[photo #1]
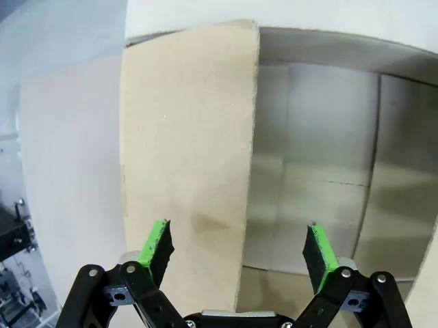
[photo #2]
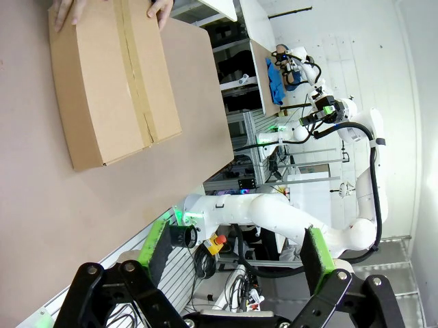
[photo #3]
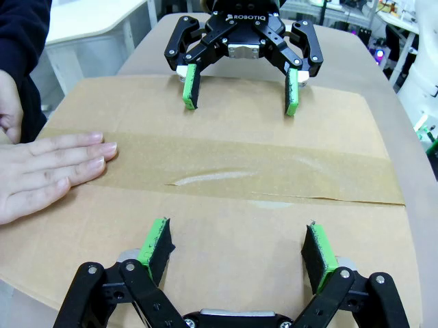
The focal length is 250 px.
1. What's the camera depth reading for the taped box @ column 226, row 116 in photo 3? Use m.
0.215 m.
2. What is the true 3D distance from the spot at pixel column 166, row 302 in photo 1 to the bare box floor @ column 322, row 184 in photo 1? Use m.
0.216 m.
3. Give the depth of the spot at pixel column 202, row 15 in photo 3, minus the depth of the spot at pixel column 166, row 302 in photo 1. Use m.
0.535 m.
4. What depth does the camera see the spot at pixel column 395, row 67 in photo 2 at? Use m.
2.205 m.
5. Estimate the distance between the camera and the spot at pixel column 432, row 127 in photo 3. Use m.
0.476 m.
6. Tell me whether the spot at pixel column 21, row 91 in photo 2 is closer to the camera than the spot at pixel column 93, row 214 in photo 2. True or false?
True.
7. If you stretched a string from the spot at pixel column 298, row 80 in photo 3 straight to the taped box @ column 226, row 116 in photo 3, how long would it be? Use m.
0.072 m.
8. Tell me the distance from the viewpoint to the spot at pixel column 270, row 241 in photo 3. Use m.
0.140 m.
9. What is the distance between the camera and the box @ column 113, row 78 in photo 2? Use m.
0.409 m.
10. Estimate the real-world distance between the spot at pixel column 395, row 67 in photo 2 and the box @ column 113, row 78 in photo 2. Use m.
3.053 m.
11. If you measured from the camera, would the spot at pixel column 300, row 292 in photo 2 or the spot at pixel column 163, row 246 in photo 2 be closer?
The spot at pixel column 163, row 246 in photo 2.
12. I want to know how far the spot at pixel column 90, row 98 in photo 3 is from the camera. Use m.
0.232 m.
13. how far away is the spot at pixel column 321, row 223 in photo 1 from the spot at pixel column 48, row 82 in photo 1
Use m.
0.472 m.
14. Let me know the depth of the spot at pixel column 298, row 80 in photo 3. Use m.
0.201 m.
